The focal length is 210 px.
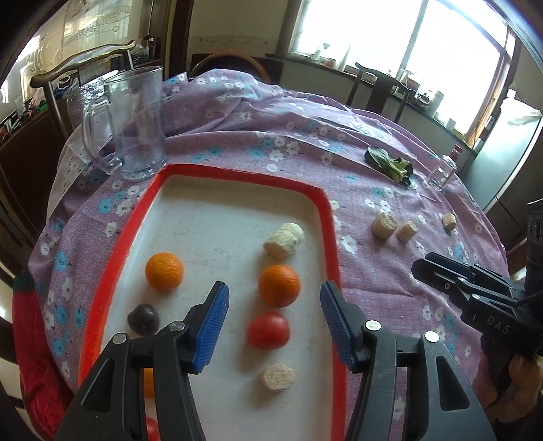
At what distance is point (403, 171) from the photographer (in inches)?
15.50

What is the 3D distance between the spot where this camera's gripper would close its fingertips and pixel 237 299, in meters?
0.064

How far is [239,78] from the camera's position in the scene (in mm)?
384

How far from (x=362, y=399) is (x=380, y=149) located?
0.497 metres

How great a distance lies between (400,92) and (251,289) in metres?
1.690

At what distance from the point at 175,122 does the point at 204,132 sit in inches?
2.25

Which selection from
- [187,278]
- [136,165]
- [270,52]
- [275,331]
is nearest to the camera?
[275,331]

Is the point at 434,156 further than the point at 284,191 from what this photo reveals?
Yes

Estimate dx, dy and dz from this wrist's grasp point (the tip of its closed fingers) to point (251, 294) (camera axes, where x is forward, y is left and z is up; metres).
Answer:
(0.053, 0.021, -0.022)

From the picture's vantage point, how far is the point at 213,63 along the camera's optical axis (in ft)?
4.024

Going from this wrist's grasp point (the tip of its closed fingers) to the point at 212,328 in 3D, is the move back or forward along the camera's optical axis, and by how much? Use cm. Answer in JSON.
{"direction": "back", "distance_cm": 4.5}

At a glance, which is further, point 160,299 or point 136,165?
point 136,165

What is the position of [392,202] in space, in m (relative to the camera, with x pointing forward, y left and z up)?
(0.327, -0.209, 0.053)

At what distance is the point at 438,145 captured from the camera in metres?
1.217

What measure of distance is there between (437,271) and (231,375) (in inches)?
7.34

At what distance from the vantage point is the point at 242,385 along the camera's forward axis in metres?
0.133

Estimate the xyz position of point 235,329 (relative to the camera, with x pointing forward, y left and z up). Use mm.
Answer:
(161, 34, -83)

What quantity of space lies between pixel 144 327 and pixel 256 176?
200 millimetres

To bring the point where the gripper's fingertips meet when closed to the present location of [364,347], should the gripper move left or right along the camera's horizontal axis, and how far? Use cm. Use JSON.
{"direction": "right", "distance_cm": 3.6}

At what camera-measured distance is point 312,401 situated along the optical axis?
132 mm

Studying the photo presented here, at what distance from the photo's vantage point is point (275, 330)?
0.473ft

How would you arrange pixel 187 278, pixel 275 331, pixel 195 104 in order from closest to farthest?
pixel 275 331
pixel 187 278
pixel 195 104

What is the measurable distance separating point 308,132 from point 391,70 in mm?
1406

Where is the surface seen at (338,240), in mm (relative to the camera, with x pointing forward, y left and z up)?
(248, -78, -10)

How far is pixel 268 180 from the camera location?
249 millimetres

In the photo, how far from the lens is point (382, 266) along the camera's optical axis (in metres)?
0.235

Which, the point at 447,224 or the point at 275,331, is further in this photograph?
the point at 447,224
